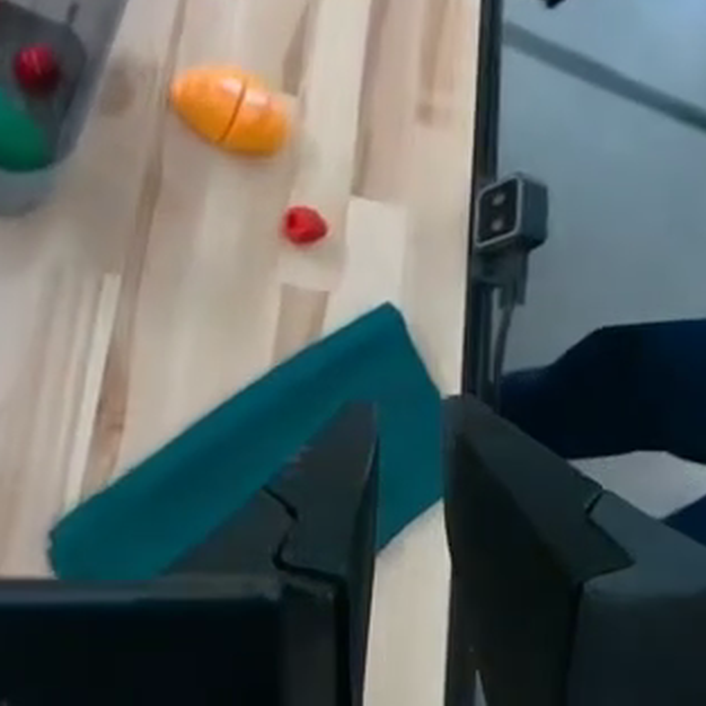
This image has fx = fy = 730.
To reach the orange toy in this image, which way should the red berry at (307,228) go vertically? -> up
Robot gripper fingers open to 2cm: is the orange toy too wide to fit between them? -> yes
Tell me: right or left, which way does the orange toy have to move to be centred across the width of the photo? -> right
